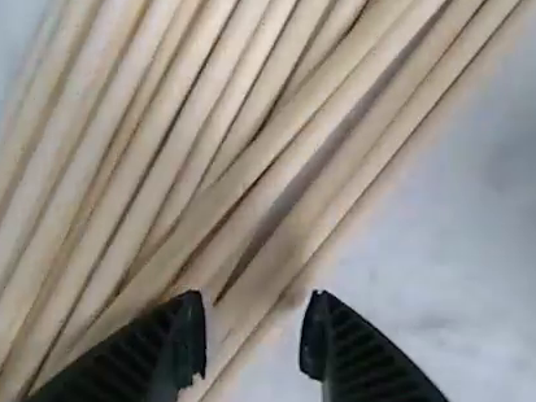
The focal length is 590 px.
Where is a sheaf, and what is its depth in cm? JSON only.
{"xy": [208, 147], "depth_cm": 14.9}
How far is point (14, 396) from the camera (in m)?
0.157
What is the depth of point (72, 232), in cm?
15.3
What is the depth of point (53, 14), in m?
0.147
